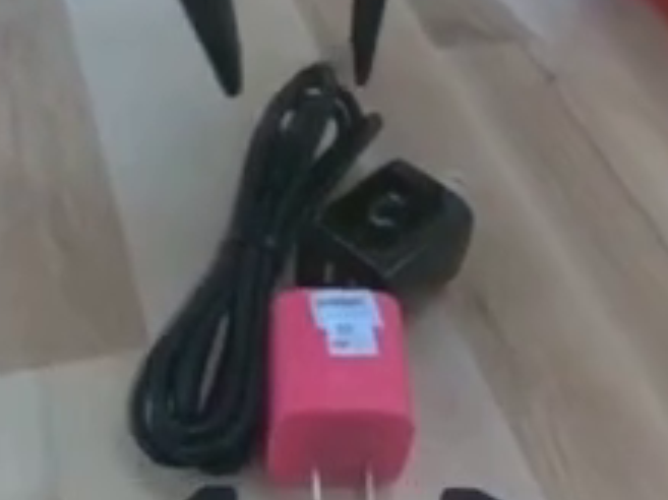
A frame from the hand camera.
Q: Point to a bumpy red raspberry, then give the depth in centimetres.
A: The camera can't see the bumpy red raspberry from here.
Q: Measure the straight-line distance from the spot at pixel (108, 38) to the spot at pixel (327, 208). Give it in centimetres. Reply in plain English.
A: Going straight from the spot at pixel (108, 38) to the spot at pixel (327, 208) covers 14.4cm.
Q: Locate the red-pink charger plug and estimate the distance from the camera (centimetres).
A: (340, 385), 22.8cm
